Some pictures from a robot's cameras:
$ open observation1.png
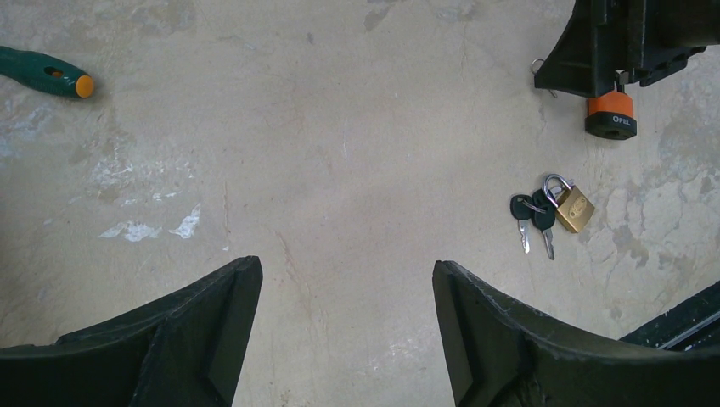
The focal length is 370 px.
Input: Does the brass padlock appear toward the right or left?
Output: right
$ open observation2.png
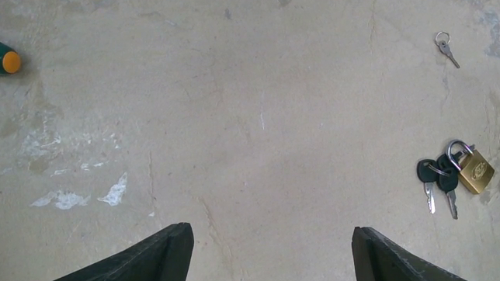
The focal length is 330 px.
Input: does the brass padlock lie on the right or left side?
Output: right
